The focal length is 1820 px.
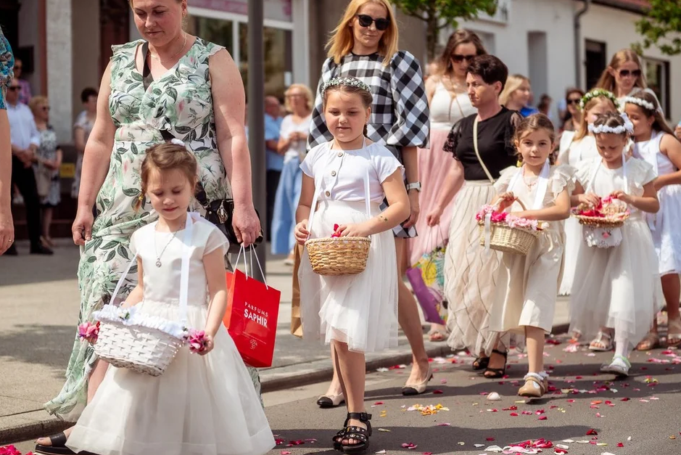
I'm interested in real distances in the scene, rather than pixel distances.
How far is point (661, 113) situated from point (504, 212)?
12.6 feet

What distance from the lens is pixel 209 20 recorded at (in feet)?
99.7

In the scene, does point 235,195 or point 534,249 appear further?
point 534,249

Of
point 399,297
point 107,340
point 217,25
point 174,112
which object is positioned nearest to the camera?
point 107,340

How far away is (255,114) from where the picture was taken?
44.6ft

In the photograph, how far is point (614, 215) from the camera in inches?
470

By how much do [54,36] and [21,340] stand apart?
1327cm

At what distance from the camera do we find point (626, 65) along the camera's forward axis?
15.0 meters

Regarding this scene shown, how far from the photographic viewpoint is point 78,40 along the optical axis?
26097mm

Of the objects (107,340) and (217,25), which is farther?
(217,25)

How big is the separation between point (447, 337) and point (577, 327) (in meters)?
1.38

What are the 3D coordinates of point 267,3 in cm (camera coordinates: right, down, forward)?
(-129, -395, 3220)

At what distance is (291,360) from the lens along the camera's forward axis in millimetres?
12206

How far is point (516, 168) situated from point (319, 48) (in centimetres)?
2203

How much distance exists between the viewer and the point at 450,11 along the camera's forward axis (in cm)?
2170

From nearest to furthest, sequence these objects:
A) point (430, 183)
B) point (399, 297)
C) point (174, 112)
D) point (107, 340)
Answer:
point (107, 340) → point (174, 112) → point (399, 297) → point (430, 183)

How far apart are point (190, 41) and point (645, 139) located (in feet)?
21.6

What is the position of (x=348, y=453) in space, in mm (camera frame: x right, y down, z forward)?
(37, 1060, 8552)

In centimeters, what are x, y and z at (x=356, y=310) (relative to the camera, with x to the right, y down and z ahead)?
(8, 40, 875)

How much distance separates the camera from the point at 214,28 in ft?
100

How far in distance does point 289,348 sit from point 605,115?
2748 mm

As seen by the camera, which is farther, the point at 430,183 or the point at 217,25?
the point at 217,25

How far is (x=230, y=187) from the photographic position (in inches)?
327
